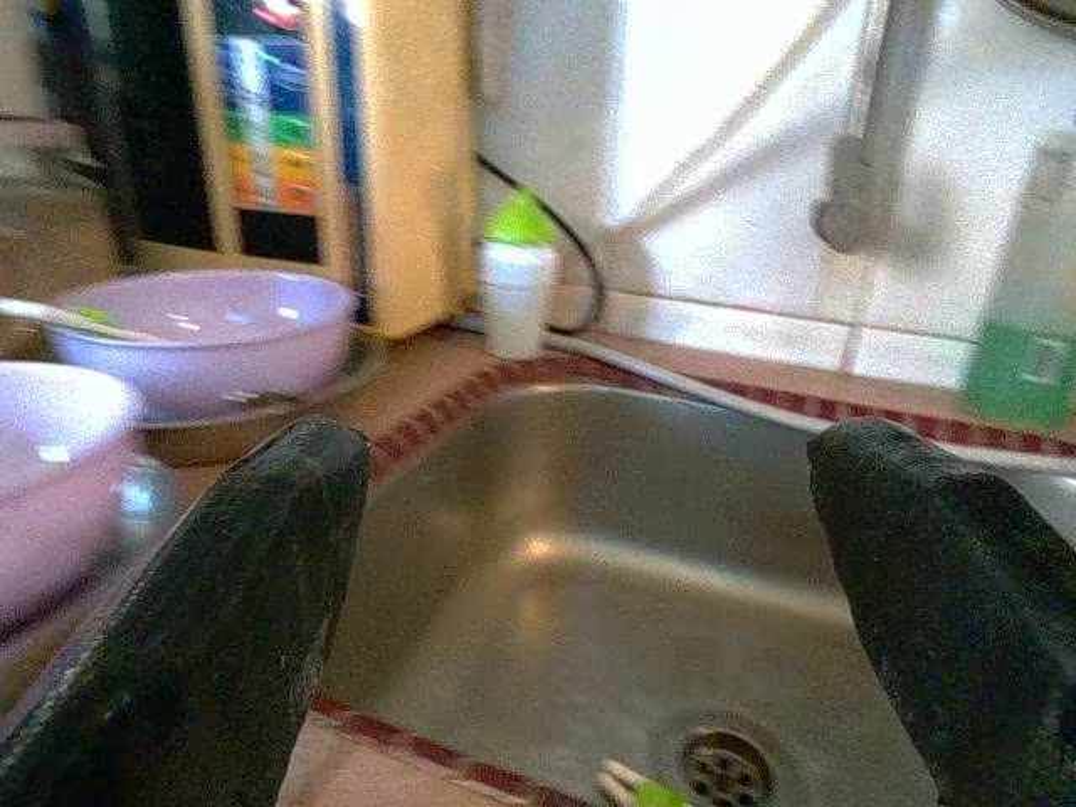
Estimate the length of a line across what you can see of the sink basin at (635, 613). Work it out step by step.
Real size ~ 22.6 cm
Edge pixels: (628, 762), (646, 393)
Size in the image = sqrt((646 - 628)**2 + (762 - 393)**2) = 369 px
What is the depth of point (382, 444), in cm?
35.7
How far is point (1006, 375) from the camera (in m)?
0.415
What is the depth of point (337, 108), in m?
0.395
